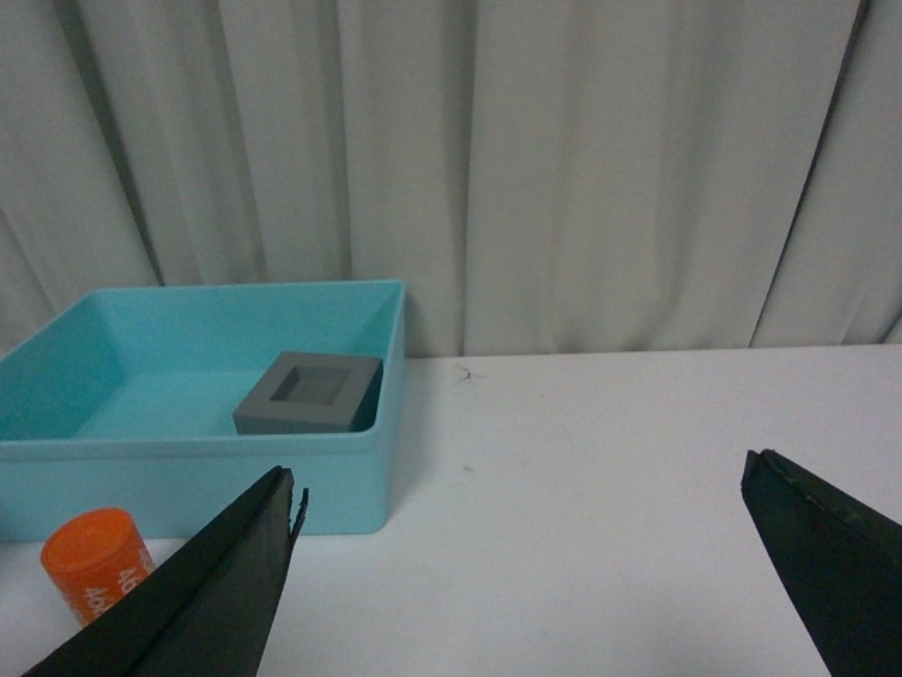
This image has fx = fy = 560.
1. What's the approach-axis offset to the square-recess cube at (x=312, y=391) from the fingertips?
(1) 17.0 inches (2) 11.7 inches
2
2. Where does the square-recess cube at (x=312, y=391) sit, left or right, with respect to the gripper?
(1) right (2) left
2
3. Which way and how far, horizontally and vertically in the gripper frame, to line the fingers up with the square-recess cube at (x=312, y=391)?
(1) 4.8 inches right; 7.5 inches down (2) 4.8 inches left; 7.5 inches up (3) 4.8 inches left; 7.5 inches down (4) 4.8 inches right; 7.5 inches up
3
